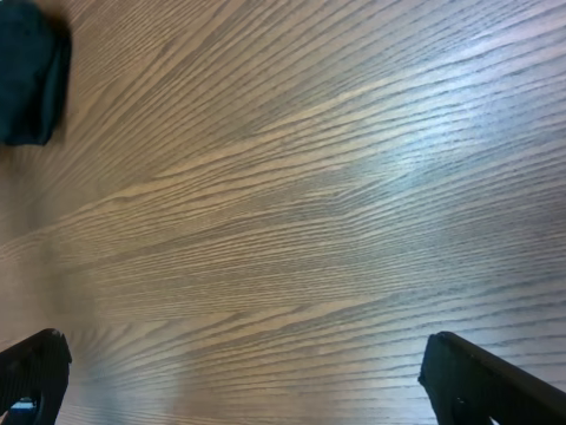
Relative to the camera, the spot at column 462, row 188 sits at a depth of 27.9 cm.
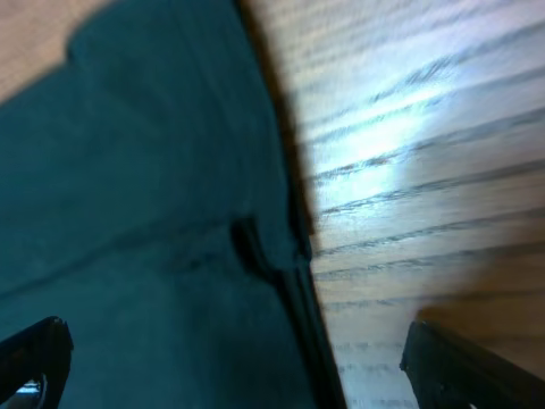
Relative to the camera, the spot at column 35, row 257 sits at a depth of 17.7 cm.
